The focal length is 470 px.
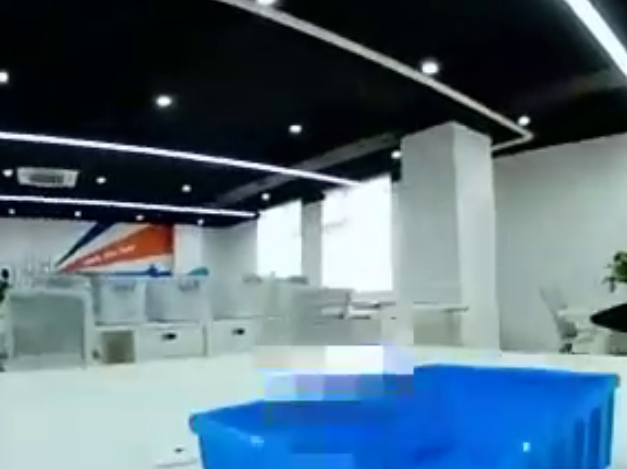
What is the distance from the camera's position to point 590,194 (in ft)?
14.33

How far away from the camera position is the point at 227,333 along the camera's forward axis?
2.49 metres

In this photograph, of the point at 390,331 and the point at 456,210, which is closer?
the point at 390,331

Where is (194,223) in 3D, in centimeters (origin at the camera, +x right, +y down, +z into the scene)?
(-201.4, -20.5, 762.2)

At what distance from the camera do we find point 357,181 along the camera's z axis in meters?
6.29

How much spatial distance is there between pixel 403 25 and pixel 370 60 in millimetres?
581

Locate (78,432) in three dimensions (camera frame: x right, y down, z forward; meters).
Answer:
(-0.266, 0.194, 0.417)

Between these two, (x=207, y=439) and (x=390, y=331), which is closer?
(x=207, y=439)

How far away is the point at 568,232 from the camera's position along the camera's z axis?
450.6cm

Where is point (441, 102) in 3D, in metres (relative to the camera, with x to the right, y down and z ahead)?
(1.260, -1.386, 4.541)

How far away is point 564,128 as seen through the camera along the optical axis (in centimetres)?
464.5

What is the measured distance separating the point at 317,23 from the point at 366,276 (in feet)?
11.71

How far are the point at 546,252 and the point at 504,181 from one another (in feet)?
3.40

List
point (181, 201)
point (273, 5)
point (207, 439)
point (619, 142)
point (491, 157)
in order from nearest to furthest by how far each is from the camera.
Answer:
point (207, 439) < point (273, 5) < point (619, 142) < point (491, 157) < point (181, 201)

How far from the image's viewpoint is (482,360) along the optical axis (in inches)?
31.95

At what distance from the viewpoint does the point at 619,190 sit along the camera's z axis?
162.31 inches

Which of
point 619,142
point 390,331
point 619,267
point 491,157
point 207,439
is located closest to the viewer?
point 207,439

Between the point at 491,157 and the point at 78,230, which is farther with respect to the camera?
the point at 78,230

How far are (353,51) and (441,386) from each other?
3.49 metres

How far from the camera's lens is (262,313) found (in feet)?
8.73

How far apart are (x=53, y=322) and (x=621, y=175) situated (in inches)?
201.00

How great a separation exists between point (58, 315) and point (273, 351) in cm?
142.0

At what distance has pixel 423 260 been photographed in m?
4.74
